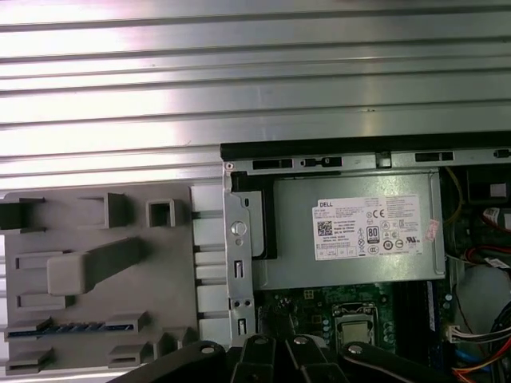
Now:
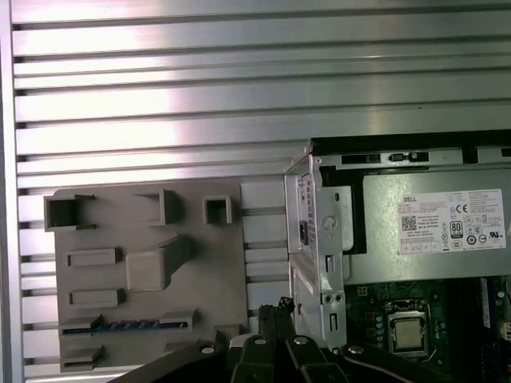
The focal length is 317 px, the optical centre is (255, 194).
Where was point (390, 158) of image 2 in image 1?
[302, 163]
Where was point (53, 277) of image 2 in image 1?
[4, 280]
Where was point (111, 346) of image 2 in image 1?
[59, 349]
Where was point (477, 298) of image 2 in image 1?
[424, 301]
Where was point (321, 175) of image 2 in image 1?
[231, 181]
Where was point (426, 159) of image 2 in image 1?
[339, 164]
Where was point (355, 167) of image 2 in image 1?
[267, 172]
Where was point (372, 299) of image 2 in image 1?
[320, 302]
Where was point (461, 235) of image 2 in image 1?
[377, 240]
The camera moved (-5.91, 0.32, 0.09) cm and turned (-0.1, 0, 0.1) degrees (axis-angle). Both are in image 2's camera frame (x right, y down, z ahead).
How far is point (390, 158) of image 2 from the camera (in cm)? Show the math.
Same point in image 1: (302, 163)
Lens distortion: small
Without the rotation = (302, 163) rotated by (0.1, 0, -0.1) degrees = (302, 162)
Disparity in x = 302 - 390 = -88 px
Pixels from centre = 302 - 255 = 47 px
Depth = (focal length * move right - pixels from centre * move ahead) / disparity = (317 * (-5.91) - 47 * 0.09) / (-88) = (-1873.47 - 4.23) / (-88) = -1877.7 / (-88) = 21.3 cm
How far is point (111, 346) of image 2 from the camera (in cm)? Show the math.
Same point in image 1: (59, 349)
Lens distortion: small
Without the rotation = (59, 349) rotated by (0.1, 0, -0.1) degrees = (59, 349)
Disparity in x = 59 - 111 = -52 px
Pixels from centre = 59 - 255 = -196 px
Depth = (focal length * move right - pixels from centre * move ahead) / disparity = (317 * (-5.91) - (-196) * 0.09) / (-52) = (-1873.47 - (-17.64)) / (-52) = -1855.83 / (-52) = 35.7 cm
